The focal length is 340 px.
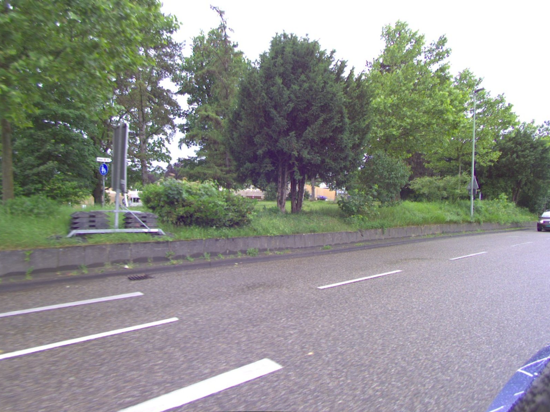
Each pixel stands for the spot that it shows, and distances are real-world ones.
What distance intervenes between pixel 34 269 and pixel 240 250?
16.8 feet

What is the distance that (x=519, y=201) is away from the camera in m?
35.1

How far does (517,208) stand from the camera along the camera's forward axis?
97.9ft

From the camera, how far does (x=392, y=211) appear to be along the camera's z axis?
1781 centimetres

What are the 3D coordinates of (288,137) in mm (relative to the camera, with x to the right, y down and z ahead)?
(461, -2332, 12074)

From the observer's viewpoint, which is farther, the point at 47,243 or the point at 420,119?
the point at 420,119

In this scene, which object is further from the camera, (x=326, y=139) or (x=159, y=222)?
(x=326, y=139)

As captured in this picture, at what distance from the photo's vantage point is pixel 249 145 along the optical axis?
1376cm

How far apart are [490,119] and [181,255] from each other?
2734cm

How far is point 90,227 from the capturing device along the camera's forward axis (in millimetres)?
7768

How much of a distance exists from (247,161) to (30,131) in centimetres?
1638

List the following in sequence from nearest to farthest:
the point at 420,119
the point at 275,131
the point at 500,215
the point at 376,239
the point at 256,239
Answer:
the point at 256,239 → the point at 275,131 → the point at 376,239 → the point at 420,119 → the point at 500,215

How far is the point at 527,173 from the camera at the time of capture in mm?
32704

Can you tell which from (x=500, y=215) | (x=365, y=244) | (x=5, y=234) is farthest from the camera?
(x=500, y=215)

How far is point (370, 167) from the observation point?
58.0 ft

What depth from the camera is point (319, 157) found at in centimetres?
1360

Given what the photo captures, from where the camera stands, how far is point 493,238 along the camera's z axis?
1743 centimetres

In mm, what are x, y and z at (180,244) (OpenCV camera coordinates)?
(-2464, 973, 8788)

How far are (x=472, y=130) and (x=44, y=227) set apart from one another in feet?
97.0

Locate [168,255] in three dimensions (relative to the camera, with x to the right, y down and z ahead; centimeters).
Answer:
(-271, 122, 856)

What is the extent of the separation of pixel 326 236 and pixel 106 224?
24.6 feet

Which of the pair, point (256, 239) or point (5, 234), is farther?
point (256, 239)

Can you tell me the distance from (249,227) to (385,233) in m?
7.07
